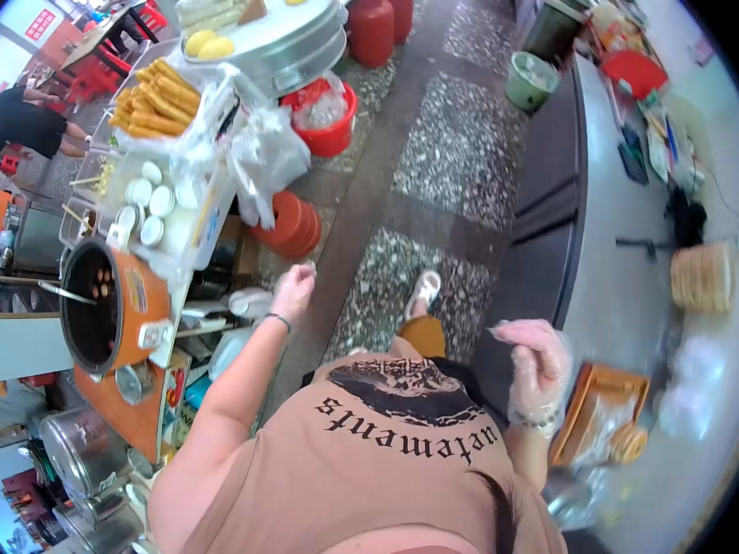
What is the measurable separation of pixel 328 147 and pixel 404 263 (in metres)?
0.695

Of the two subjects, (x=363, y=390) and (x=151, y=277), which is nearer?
(x=363, y=390)

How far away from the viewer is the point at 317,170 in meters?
1.465

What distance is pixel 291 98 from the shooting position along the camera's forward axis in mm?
1155

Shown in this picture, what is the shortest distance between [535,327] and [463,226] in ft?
4.199

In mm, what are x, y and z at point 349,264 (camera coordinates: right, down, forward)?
(-100, -65, 1435)

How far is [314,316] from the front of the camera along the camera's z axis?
140.4 centimetres

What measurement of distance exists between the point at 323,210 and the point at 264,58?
89.2 centimetres

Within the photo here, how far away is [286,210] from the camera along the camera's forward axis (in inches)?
47.07

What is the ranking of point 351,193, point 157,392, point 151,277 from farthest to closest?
point 351,193 → point 157,392 → point 151,277

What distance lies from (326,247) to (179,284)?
86.5 centimetres

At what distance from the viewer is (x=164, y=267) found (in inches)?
26.64

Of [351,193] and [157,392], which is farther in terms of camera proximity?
[351,193]

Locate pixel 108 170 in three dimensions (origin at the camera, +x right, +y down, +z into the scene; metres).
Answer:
(-1.017, -0.437, 0.700)

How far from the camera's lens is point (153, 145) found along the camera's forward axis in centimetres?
50.4

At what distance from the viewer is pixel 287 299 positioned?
1.563 feet

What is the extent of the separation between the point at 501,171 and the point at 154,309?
1.730 metres

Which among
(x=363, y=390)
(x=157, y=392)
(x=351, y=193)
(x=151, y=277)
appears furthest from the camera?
(x=351, y=193)

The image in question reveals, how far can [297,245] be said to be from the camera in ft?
4.158

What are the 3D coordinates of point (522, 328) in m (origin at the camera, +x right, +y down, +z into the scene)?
(0.145, 0.048, 0.238)

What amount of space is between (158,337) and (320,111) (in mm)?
1116

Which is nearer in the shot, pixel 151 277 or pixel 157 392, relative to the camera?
pixel 151 277

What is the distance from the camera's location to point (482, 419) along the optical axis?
0.270m
